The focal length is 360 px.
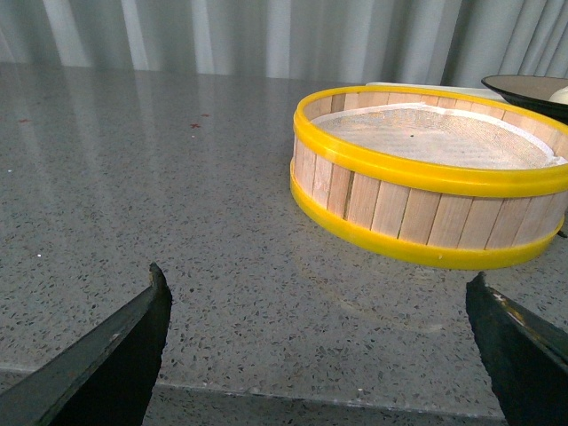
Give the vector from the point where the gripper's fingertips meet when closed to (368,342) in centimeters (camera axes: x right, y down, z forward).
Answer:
(3.3, 3.9, 7.1)

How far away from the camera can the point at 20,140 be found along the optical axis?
38.6 cm

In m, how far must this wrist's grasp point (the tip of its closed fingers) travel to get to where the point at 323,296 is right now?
0.100

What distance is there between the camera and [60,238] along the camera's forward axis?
23.5cm

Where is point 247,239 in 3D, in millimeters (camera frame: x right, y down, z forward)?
(-25, 14, 242)

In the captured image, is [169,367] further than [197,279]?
No

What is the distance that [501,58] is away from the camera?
0.685 m

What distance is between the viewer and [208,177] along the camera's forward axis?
324 millimetres

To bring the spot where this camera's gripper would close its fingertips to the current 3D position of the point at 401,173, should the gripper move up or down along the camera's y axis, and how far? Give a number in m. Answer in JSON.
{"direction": "up", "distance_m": 0.047}

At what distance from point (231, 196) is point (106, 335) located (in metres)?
0.224

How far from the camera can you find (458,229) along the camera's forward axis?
0.210 metres

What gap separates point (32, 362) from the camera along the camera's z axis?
0.156m

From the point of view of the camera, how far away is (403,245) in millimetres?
222

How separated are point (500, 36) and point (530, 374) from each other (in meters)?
0.779

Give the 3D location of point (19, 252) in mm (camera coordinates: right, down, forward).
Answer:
(-167, 22, 221)

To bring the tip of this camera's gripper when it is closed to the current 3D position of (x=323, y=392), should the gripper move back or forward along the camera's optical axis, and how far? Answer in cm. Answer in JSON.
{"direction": "forward", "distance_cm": 4.7}

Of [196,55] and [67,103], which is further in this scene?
[196,55]

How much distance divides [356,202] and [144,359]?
6.77 inches

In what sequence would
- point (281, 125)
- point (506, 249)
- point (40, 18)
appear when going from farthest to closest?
point (40, 18) > point (281, 125) > point (506, 249)

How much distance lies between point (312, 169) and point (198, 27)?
0.590 metres

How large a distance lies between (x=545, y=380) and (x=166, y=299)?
0.090 meters

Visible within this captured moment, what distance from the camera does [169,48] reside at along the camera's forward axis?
2.404ft

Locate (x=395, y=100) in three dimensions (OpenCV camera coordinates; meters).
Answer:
(0.120, -0.127, 0.380)

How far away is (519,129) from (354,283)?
0.244m

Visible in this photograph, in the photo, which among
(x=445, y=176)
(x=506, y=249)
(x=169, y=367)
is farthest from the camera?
(x=506, y=249)

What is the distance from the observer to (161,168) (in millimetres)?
337

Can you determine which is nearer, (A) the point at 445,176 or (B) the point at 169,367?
(B) the point at 169,367
